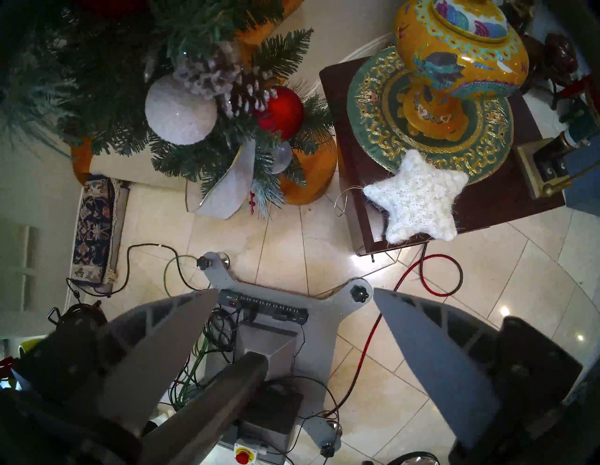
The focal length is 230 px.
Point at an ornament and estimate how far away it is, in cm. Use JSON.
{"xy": [182, 118], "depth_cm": 19.2}
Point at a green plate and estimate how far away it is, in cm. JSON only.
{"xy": [380, 84], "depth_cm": 32.8}
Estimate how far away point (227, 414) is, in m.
0.500
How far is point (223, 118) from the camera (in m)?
0.232
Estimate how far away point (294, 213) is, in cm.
106.2
